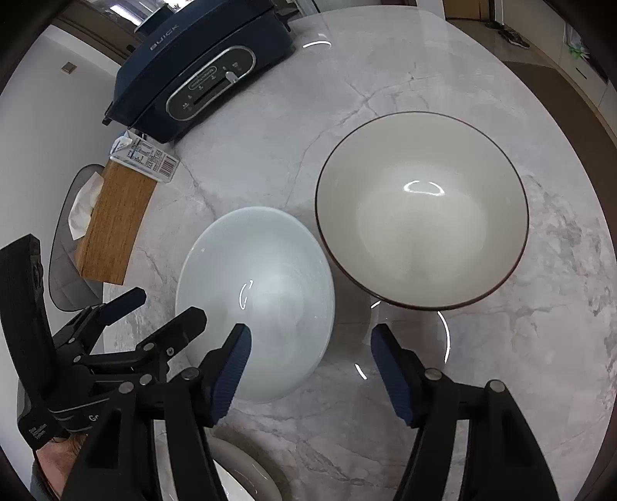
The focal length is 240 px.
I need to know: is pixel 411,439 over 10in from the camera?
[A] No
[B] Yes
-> [A]
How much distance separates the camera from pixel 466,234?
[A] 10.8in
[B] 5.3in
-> [B]
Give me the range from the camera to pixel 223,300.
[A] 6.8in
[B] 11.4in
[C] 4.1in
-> [A]
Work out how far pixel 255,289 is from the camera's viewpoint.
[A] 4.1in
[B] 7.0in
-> [B]
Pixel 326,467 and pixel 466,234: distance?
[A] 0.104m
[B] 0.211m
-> [B]
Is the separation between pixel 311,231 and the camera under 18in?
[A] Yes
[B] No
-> [A]
